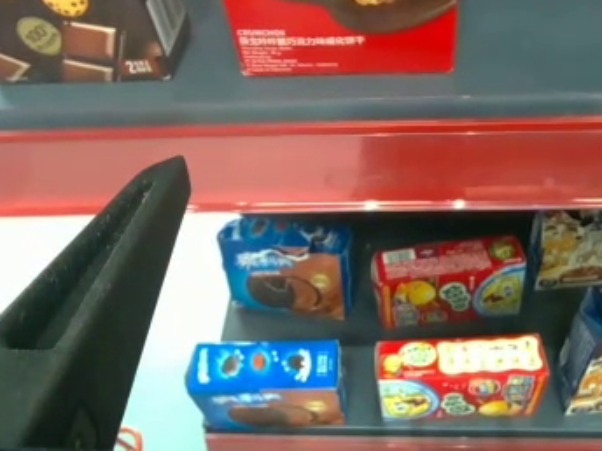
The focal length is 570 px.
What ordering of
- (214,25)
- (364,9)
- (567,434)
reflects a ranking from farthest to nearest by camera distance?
(567,434) > (214,25) > (364,9)

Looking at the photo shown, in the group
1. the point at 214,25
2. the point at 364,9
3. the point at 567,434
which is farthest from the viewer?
the point at 567,434

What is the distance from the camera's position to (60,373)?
8.0cm

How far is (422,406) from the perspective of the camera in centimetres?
51.9

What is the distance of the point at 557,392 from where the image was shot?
0.53 metres

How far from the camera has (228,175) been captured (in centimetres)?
25.6

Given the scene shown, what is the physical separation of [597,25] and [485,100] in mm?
80

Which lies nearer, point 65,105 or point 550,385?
point 65,105

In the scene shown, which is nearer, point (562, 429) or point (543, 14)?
point (543, 14)

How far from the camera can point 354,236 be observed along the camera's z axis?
2.095 ft

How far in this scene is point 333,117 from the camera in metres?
0.24

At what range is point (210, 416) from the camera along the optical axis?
550 mm

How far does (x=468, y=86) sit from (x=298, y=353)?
336mm

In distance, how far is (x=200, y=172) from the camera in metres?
0.26

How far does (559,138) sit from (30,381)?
8.34 inches

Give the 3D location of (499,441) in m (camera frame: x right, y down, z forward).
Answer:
(0.183, 0.199, 0.513)

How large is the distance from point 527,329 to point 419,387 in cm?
15.4

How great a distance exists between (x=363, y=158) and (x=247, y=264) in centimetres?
37.8

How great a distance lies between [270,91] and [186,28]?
65 mm

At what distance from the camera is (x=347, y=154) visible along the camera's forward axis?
24.2 centimetres

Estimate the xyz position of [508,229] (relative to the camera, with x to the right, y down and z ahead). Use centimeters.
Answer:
(22.3, 0.5, 59.6)

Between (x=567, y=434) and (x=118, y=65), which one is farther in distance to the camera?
(x=567, y=434)

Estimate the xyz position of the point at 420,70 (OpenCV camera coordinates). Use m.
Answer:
(0.053, -0.068, 0.246)
